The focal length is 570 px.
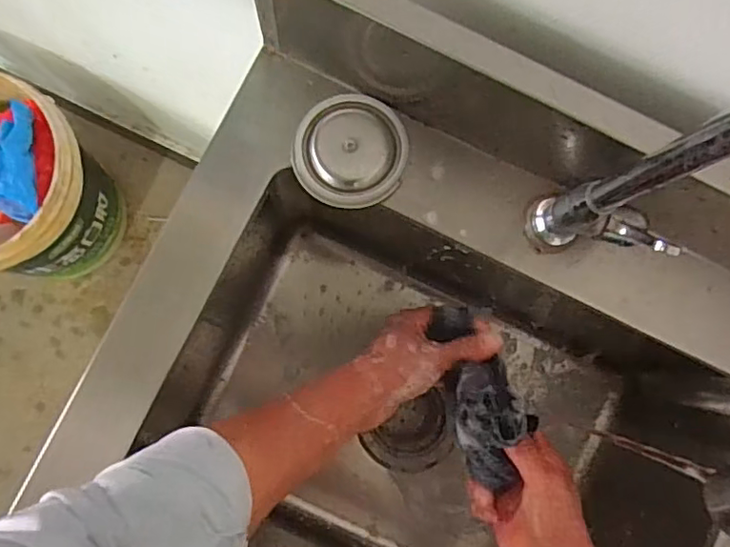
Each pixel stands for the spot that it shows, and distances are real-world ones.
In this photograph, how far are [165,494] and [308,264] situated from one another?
34.6 cm

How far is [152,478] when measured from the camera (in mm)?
282

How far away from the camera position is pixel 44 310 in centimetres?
113.6

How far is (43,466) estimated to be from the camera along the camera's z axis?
38.2cm

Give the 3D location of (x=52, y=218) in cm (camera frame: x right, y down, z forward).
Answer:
(-46.3, -8.1, 85.1)

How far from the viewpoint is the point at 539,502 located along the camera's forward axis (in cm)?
39.8

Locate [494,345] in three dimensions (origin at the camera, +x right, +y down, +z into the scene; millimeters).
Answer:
(102, 57, 453)

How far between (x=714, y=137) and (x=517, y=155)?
0.615ft

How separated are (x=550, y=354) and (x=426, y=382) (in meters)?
0.244

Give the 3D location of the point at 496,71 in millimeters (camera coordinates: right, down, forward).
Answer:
(76, -117, 334)

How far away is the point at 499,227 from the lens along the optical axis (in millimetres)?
423

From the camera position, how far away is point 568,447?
61.0 cm

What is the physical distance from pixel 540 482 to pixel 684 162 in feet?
0.805

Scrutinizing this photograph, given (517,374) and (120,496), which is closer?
(120,496)

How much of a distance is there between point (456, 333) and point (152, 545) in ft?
0.907

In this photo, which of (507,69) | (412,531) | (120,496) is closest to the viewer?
(120,496)

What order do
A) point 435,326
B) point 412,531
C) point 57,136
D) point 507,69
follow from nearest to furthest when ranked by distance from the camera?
point 507,69 → point 435,326 → point 412,531 → point 57,136

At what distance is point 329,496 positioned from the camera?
58.6 centimetres

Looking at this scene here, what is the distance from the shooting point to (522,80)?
0.334 meters

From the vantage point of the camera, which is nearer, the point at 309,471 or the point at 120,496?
the point at 120,496

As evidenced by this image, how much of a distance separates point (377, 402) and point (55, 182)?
0.671 metres

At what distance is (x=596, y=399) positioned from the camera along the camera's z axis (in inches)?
23.86

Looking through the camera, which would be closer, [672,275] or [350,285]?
[672,275]
